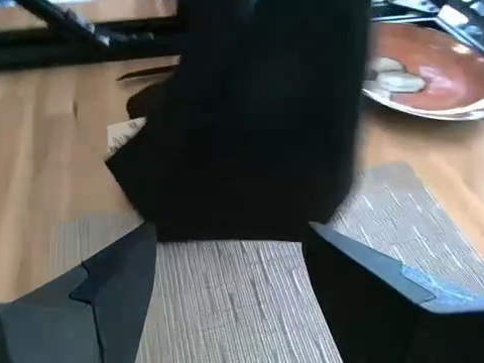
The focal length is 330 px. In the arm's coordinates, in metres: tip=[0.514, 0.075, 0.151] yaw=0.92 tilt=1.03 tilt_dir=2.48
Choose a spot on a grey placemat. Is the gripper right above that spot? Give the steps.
Grey placemat: pixel (234, 313)
Where the gripper would land: (216, 347)
Error right in the picture: about 0.015 m
Error up in the picture: about 0.024 m
Picture right, in the arm's axes = (cos(yaw), sin(yaw)) = (cos(0.92), sin(0.92)) = (0.606, 0.796)
Picture up, in the arm's axes = (-sin(yaw), cos(yaw)) = (-0.796, 0.606)
Move = error right * picture right + error up * picture up = 0.015 * (0.606, 0.796) + 0.024 * (-0.796, 0.606) = (-0.010, 0.026) m
Target = tip + move = (0.514, 0.075) + (-0.010, 0.026) = (0.504, 0.101) m
Distance to move = sqrt((-0.010)^2 + 0.026^2) = 0.028 m
Lined up (within 0.02 m)? 0.028 >= 0.02, so no
